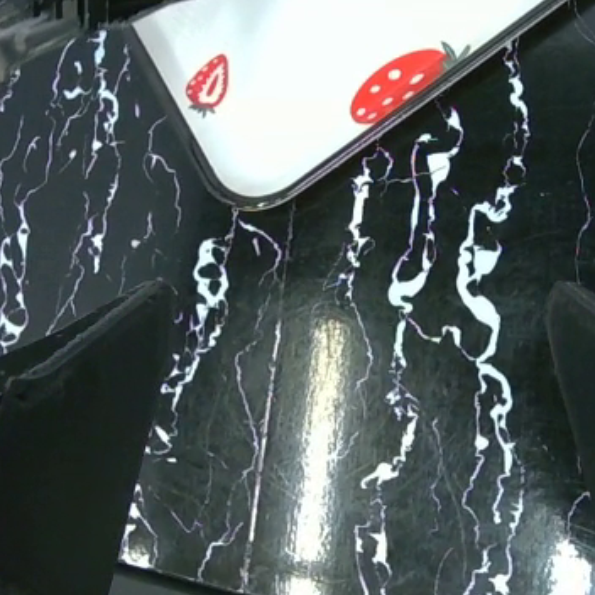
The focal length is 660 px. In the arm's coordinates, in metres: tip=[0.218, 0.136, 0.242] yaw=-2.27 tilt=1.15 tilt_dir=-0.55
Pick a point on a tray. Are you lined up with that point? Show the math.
Tray: at (281, 71)
Where the gripper would land if lowered straight down: (499, 347)
Gap right in the picture ≈ -0.129 m
Gap up in the picture ≈ 0.180 m
Picture right, in the arm's axes = (cos(yaw), sin(yaw)) = (cos(-2.27), sin(-2.27)) = (-0.644, -0.765)
Picture up, in the arm's axes = (-sin(yaw), cos(yaw)) = (0.765, -0.644)
Move = gap right * picture right + gap up * picture up = -0.129 * (-0.644, -0.765) + 0.180 * (0.765, -0.644) = (0.221, -0.017) m
New position = tip + move = (0.218, 0.136) + (0.221, -0.017) = (0.439, 0.119) m
Length of the move = sqrt(0.221^2 + (-0.017)^2) = 0.222 m
Lined up (within 0.02 m)? 0.222 >= 0.02, so no
